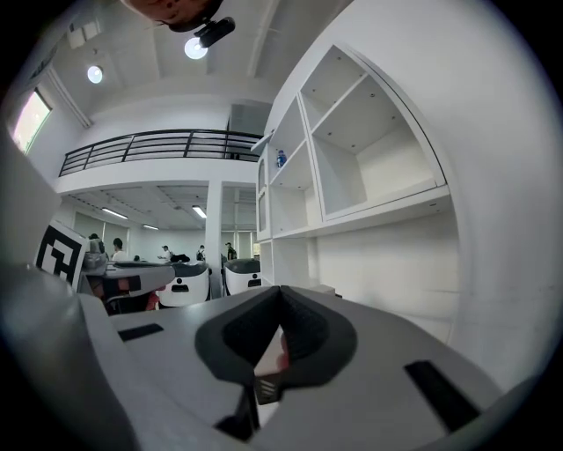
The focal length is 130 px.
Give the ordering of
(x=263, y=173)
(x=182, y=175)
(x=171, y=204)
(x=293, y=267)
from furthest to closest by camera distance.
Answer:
(x=171, y=204) > (x=182, y=175) > (x=263, y=173) > (x=293, y=267)

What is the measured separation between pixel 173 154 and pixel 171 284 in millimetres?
2463

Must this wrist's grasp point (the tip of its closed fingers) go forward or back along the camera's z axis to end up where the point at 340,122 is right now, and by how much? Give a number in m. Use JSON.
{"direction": "forward", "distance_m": 0.232}

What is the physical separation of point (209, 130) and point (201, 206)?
6.643ft

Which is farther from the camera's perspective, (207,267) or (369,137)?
(207,267)

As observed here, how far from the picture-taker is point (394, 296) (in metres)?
0.351

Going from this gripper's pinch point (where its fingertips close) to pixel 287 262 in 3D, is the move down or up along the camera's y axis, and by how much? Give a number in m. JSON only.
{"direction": "down", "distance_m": 0.165}

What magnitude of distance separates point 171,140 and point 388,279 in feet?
12.165

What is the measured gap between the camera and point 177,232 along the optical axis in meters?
5.263

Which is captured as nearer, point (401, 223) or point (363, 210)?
point (363, 210)

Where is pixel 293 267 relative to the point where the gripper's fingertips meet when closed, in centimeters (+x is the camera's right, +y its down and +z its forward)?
(6.6, 19.9, 61.5)

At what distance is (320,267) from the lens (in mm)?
770

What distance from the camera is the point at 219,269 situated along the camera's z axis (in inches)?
70.41

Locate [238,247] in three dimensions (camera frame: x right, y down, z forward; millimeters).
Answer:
(-2104, 1176, 6094)

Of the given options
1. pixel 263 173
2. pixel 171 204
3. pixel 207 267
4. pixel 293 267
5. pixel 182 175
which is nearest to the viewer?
pixel 293 267

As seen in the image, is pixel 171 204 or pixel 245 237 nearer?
pixel 171 204

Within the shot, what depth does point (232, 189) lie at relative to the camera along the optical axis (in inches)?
101.58

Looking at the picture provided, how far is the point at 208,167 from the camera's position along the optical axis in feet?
6.699

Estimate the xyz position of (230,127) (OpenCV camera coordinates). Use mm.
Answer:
(-1572, -2876, 3356)

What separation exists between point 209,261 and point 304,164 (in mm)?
1855

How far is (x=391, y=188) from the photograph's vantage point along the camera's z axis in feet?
1.217

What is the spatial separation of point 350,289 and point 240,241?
6146 mm

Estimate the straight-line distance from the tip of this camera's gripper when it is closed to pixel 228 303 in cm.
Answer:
4.1

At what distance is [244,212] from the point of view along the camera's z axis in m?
4.054

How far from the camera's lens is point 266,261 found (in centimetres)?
91.4

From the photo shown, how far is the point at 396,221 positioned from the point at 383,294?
0.279 m

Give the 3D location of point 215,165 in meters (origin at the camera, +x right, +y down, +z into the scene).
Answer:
(-1.184, -1.013, 2.095)
